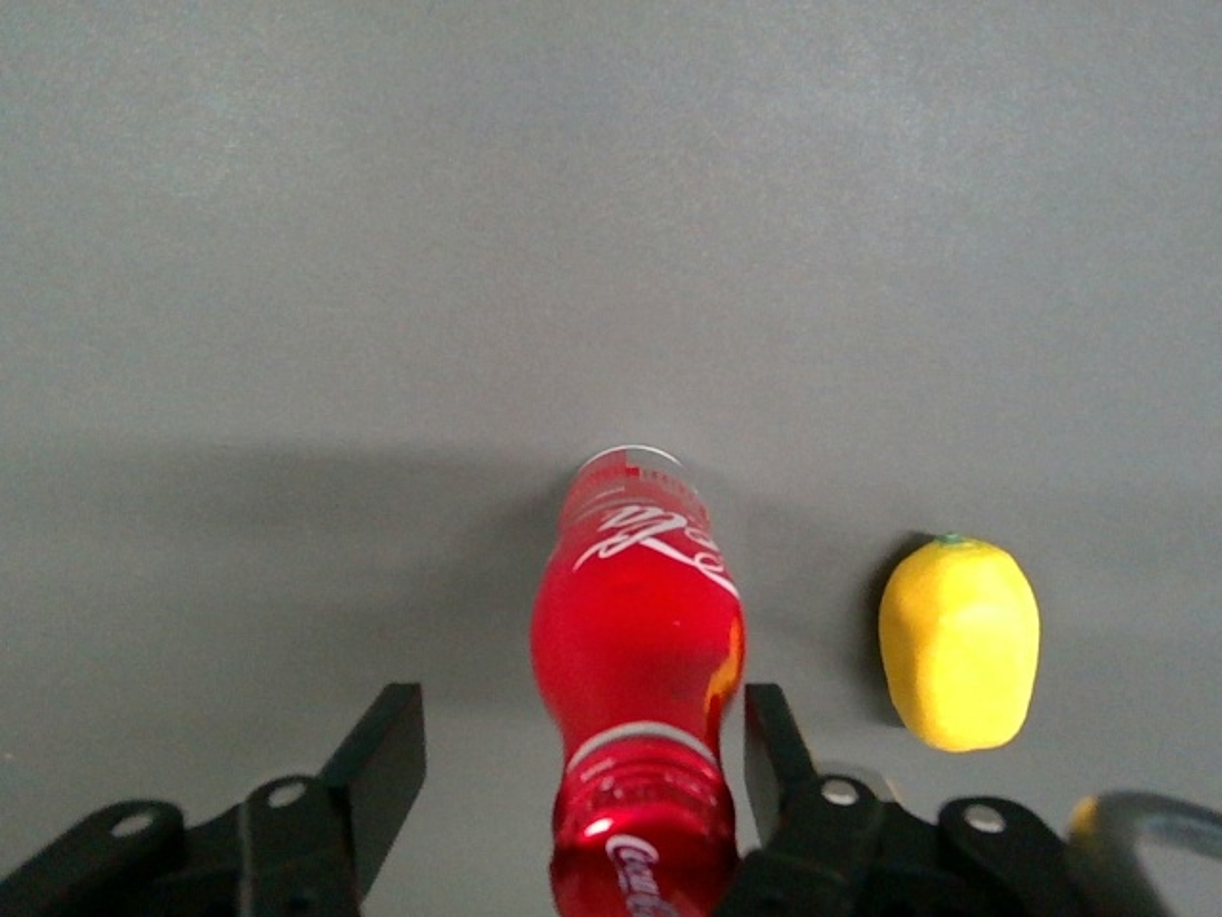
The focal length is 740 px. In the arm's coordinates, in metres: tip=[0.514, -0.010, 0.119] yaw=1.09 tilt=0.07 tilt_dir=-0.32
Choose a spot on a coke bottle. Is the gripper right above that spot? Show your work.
Coke bottle: pixel (638, 652)
Going straight down, the gripper lands at: (573, 711)
Error right in the picture: about 0.014 m
Error up in the picture: about 0.019 m
Picture right, in the arm's axes = (cos(yaw), sin(yaw)) = (cos(1.09), sin(1.09)) = (0.462, 0.887)
Picture up, in the arm's axes = (-sin(yaw), cos(yaw)) = (-0.887, 0.462)
Move = error right * picture right + error up * picture up = 0.014 * (0.462, 0.887) + 0.019 * (-0.887, 0.462) = (-0.010, 0.021) m
New position = tip + move = (0.514, -0.010) + (-0.010, 0.021) = (0.504, 0.011) m
Distance to move = sqrt((-0.010)^2 + 0.021^2) = 0.023 m
Lined up (within 0.02 m)? 0.023 >= 0.02, so no
